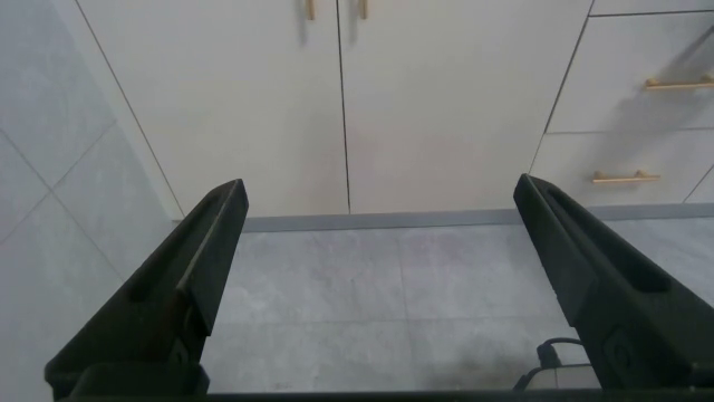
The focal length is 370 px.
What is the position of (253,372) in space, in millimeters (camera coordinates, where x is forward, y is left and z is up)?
(757, 215, -353)

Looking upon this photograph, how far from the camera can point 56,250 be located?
0.554 metres

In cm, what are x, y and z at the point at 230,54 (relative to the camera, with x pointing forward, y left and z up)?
(63.8, 22.3, 26.9)

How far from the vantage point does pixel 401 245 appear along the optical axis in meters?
1.005

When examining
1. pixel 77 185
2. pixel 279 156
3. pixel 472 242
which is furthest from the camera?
pixel 472 242

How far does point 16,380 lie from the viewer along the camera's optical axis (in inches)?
18.99

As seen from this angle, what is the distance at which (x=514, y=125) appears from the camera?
761 millimetres

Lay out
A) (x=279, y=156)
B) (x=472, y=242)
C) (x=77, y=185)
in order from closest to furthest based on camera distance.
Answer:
(x=77, y=185), (x=279, y=156), (x=472, y=242)

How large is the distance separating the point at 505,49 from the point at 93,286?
33.52 inches

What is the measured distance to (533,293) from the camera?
879 mm

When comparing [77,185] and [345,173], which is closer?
[77,185]

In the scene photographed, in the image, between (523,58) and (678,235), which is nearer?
(523,58)

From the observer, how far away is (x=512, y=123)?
756 millimetres

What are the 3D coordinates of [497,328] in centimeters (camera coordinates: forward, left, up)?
(81.5, -32.2, -28.1)

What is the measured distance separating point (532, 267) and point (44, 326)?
1011mm

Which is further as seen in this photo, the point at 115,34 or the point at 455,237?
the point at 455,237

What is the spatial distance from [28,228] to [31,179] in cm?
7.1

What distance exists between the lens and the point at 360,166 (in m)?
0.829

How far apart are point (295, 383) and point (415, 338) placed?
0.276 metres

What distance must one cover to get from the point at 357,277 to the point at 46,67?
73.4 cm

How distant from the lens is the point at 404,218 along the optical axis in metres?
1.029

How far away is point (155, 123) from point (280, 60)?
11.76 inches

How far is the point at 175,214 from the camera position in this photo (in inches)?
35.95
